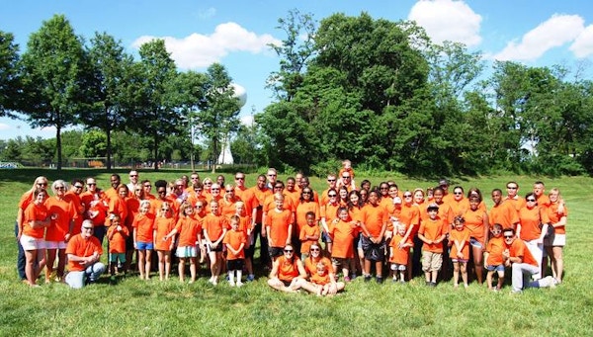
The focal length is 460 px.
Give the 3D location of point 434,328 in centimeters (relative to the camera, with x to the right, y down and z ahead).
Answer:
(185, 215, 620)

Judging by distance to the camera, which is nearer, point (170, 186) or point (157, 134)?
point (170, 186)

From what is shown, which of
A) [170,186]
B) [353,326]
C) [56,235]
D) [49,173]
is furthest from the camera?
[49,173]

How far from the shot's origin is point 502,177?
45688mm

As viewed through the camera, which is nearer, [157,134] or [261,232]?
[261,232]

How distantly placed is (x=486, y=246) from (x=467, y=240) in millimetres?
382

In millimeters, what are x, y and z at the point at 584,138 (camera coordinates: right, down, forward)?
(33061, -3402, 52969)

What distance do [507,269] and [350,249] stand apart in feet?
11.3

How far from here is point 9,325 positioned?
5.99 m

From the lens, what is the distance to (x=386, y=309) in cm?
695

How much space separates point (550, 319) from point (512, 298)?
933 millimetres

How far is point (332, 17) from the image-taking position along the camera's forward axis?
43094 millimetres

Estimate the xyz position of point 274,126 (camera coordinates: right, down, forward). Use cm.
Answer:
(-182, -348, 3784)

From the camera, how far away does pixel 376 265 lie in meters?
8.62

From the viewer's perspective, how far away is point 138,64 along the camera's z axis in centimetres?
4084

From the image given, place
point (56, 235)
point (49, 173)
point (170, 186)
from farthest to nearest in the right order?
point (49, 173), point (170, 186), point (56, 235)

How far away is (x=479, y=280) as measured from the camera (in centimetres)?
832

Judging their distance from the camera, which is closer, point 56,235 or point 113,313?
point 113,313

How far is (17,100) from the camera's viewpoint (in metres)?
32.2

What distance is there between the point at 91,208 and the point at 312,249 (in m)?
4.24

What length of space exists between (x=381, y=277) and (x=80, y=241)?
17.5ft

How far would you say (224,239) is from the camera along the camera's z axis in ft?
27.5

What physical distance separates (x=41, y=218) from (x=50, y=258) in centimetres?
92
